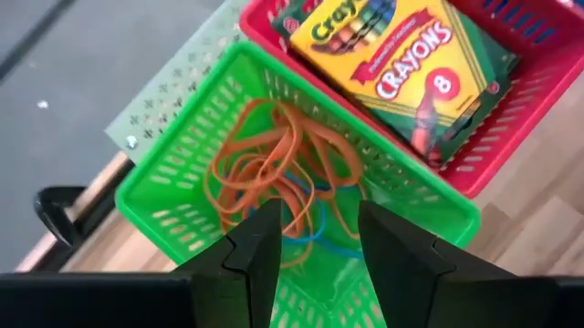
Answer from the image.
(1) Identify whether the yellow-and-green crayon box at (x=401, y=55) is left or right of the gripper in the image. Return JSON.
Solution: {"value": "right"}
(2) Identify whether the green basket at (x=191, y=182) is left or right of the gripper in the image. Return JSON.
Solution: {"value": "left"}
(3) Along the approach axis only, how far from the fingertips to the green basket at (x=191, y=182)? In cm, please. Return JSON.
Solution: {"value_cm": 8.4}
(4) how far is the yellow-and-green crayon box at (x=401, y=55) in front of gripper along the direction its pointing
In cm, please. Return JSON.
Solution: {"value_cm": 7.0}
